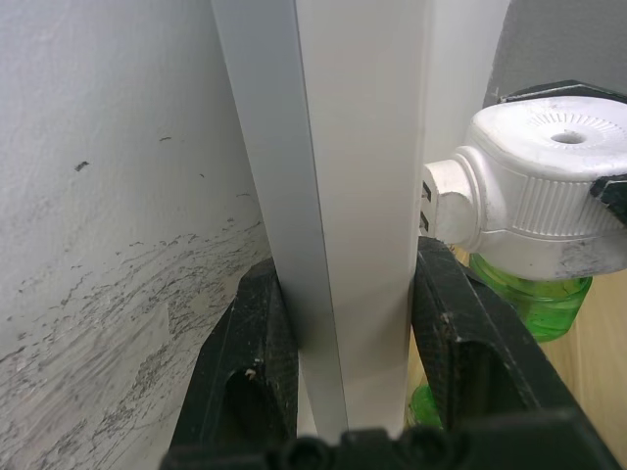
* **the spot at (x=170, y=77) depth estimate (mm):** 94
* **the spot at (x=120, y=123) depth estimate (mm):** 87
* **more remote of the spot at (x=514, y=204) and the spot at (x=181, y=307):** spot at (x=181, y=307)
